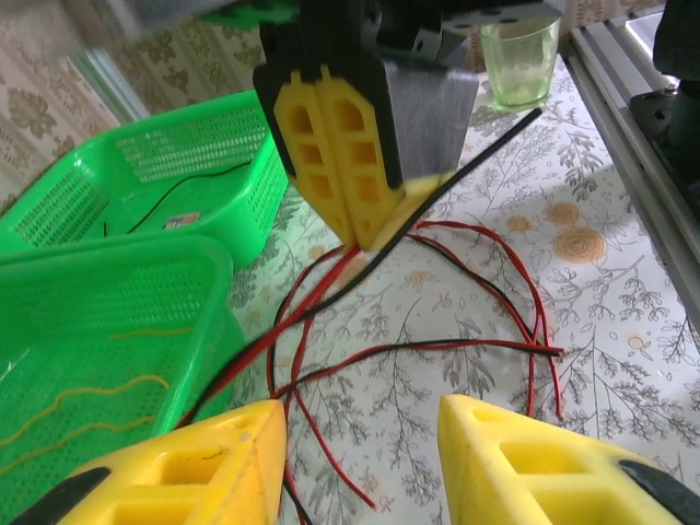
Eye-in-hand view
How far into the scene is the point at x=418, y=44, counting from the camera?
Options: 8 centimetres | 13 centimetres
13 centimetres

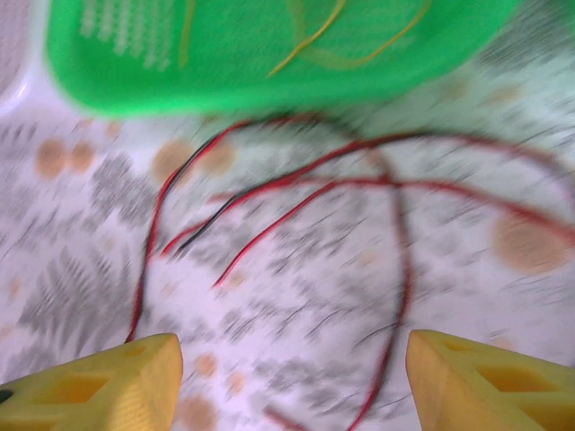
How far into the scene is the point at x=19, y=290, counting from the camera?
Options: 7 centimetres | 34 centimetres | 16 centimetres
34 centimetres

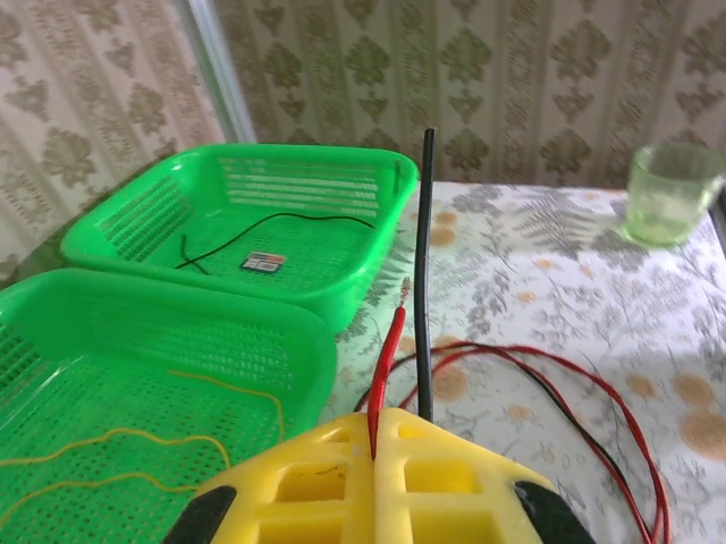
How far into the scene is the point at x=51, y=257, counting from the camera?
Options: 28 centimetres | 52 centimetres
52 centimetres

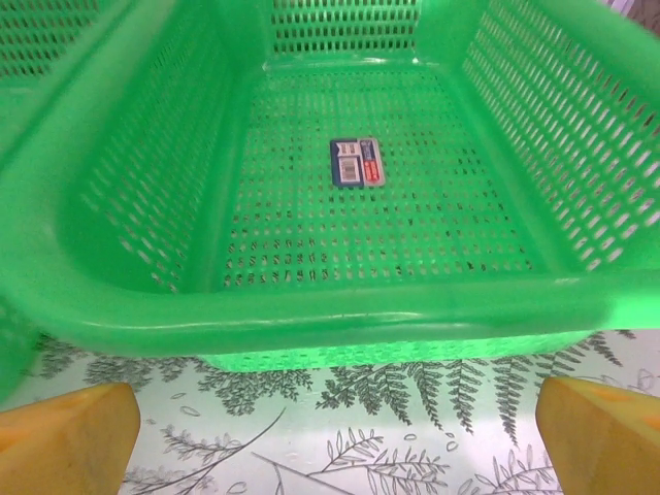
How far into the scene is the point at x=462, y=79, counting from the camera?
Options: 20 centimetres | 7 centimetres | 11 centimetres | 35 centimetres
35 centimetres

